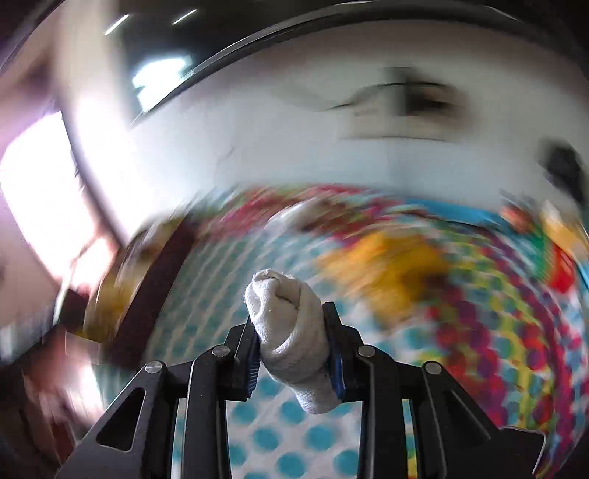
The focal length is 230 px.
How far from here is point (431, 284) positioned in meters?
0.223

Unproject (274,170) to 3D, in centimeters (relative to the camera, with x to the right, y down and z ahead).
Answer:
(-4.2, -17.5, 47.3)

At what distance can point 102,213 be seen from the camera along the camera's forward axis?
155.4 cm

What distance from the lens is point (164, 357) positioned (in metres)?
0.224

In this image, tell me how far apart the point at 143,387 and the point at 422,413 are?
0.090m

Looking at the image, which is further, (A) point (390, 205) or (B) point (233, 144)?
(B) point (233, 144)

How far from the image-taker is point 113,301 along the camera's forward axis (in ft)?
0.784

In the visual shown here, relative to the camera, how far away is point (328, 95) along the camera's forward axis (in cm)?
31.2

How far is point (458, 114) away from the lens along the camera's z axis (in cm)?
22.6

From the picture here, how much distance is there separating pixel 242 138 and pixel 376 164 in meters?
0.295

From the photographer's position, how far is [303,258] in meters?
0.313

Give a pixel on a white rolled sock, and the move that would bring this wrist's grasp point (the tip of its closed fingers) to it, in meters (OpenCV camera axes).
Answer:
(290,331), offset (-0.002, -0.005, -0.043)

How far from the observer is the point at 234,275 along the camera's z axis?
1.047ft

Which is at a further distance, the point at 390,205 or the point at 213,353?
the point at 390,205

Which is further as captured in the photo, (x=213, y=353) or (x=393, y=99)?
(x=393, y=99)

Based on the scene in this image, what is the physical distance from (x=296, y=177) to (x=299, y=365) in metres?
0.424

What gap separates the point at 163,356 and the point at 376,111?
46.0cm

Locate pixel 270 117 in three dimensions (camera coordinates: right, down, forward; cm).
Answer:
(-4.7, -26.3, 39.1)
